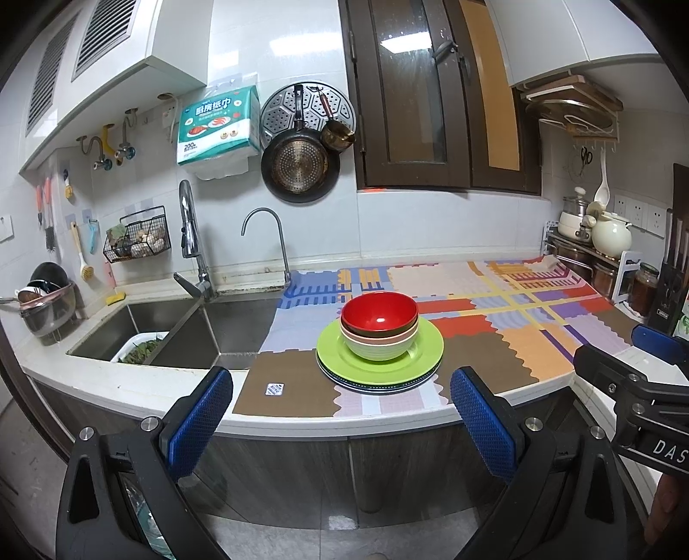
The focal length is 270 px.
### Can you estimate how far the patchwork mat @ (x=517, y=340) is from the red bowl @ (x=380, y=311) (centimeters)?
Around 27.6 cm, point to point.

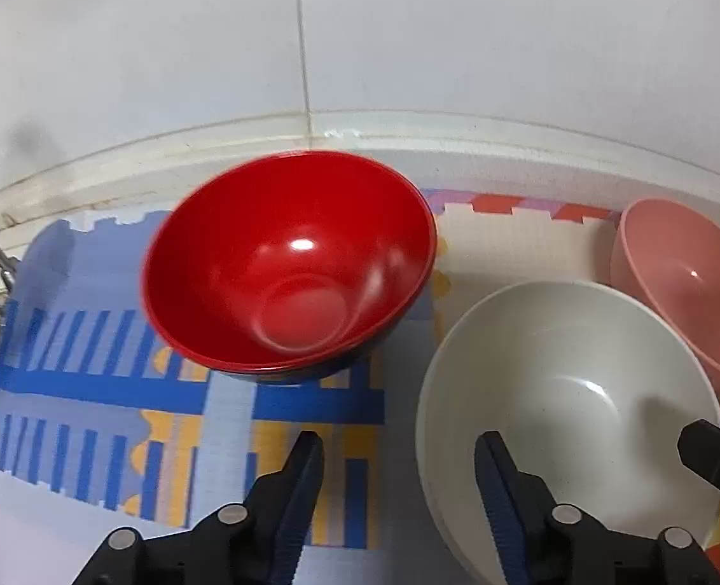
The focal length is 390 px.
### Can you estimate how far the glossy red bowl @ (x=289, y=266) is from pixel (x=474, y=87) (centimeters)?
Around 14.5 cm, point to point.

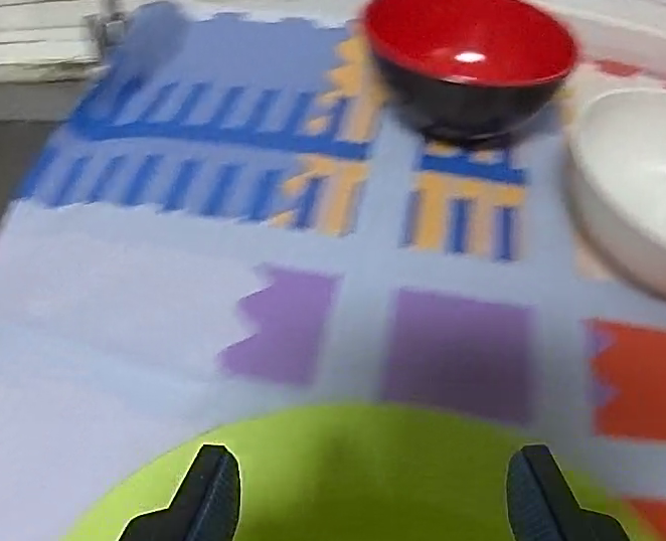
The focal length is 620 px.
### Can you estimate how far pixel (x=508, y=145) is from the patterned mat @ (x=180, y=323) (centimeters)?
Around 20.1 cm, point to point.

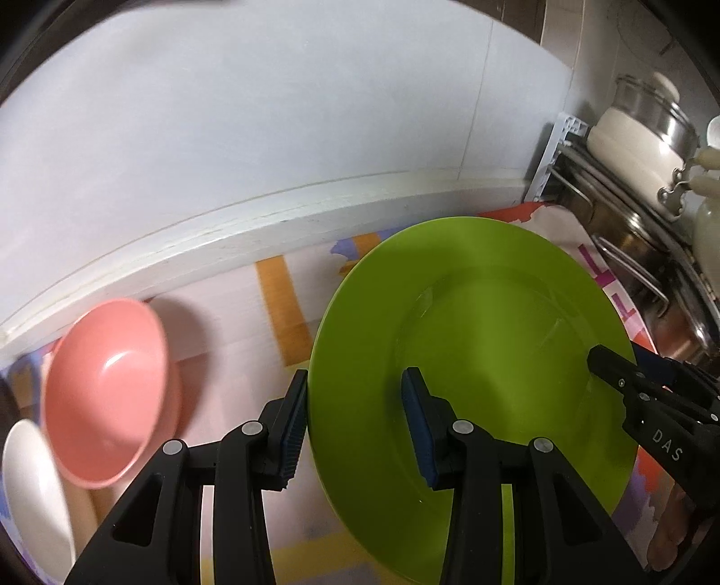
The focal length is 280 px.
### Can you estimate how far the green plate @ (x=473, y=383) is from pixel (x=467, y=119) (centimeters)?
Around 23.6 cm, point to point.

